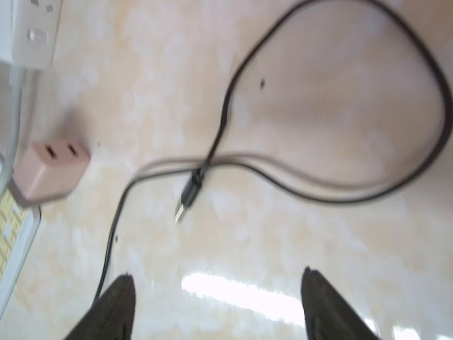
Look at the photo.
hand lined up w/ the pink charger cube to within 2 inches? no
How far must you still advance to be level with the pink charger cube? around 4.0 inches
